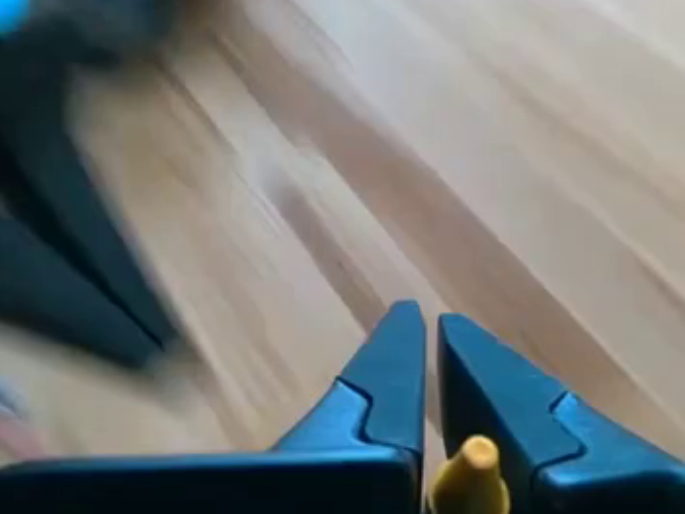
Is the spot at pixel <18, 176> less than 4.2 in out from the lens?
No.
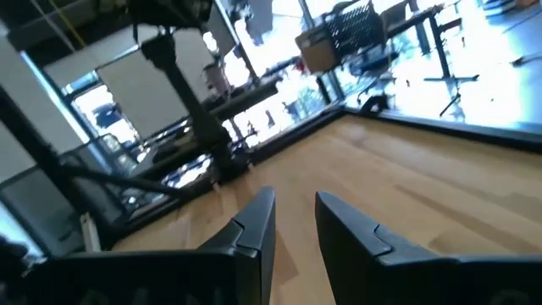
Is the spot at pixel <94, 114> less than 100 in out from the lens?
No.
